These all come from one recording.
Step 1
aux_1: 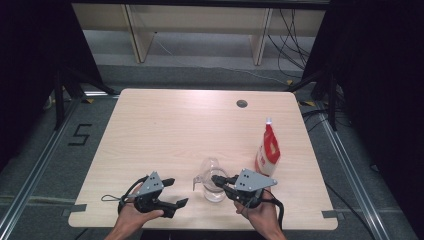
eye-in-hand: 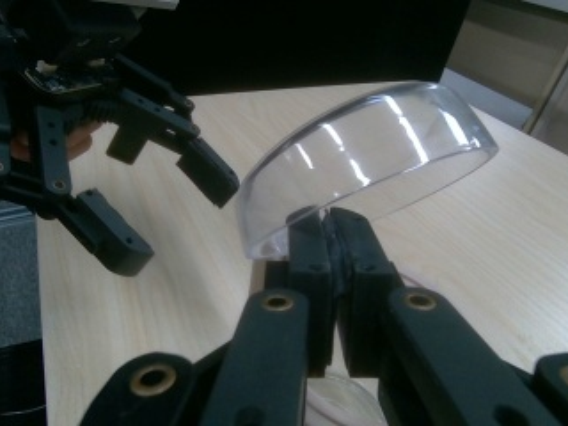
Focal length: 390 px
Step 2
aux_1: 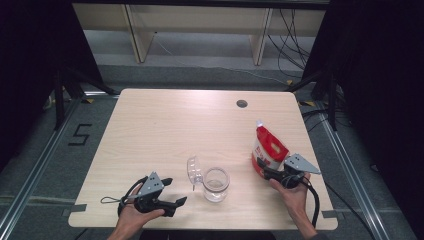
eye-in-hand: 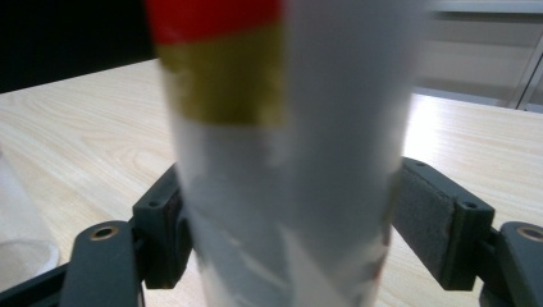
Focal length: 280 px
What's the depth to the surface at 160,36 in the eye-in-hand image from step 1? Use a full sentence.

The distance from the camera to the surface at 160,36 in the eye-in-hand image from step 1 is 847 mm.

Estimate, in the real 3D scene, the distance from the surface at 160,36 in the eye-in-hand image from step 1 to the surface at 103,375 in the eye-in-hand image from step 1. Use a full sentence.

The real-world distance between the surface at 160,36 in the eye-in-hand image from step 1 and the surface at 103,375 in the eye-in-hand image from step 1 is approximately 817 mm.

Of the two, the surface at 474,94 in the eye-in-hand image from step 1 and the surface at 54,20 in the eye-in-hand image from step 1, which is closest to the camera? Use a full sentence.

Checking the surface at 474,94 in the eye-in-hand image from step 1 against the surface at 54,20 in the eye-in-hand image from step 1, the one with less depth is the surface at 54,20 in the eye-in-hand image from step 1.

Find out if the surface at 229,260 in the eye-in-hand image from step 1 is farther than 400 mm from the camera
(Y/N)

N

